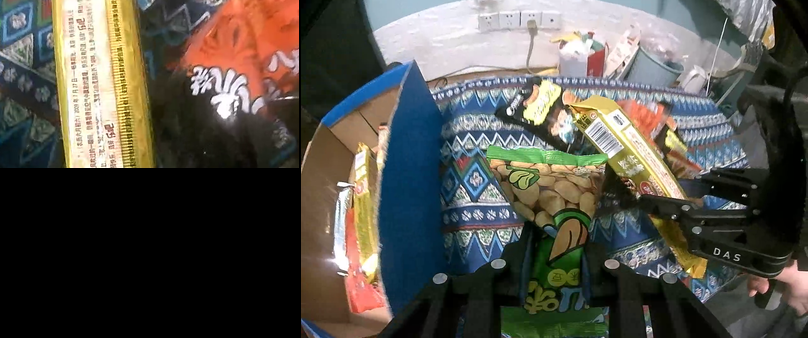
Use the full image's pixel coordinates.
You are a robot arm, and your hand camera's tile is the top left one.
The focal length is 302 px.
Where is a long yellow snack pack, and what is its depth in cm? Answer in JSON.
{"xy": [107, 101], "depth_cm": 10.0}
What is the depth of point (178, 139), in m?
0.13
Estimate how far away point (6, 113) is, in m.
0.21
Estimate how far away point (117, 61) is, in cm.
10.3
